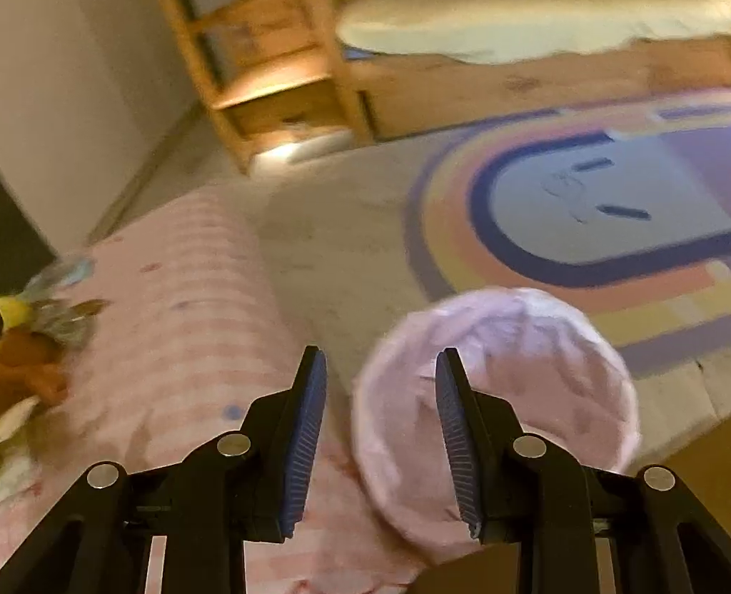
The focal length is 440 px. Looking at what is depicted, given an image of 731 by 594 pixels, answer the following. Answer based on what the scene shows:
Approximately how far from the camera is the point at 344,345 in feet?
2.792

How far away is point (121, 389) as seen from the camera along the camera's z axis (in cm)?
32.0

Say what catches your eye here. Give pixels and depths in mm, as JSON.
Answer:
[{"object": "pink bag", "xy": [564, 375], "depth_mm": 464}]

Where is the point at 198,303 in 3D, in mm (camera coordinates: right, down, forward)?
(-150, 8, 377)

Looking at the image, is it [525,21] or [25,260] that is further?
[25,260]

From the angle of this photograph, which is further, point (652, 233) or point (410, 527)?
point (652, 233)

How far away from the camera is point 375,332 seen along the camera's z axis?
0.849 m

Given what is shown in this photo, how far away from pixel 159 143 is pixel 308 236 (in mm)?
1301

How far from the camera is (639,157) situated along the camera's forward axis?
37.32 inches

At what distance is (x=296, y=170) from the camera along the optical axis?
1394 mm

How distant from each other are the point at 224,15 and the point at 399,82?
0.770m

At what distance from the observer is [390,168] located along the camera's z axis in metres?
1.227

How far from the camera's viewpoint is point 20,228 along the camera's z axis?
1.107 m

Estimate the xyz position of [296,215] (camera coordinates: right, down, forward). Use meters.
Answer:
(-0.193, -0.226, 1.208)

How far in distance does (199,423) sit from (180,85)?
7.722ft

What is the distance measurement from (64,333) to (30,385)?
0.215 feet

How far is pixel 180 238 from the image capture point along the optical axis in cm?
46.3
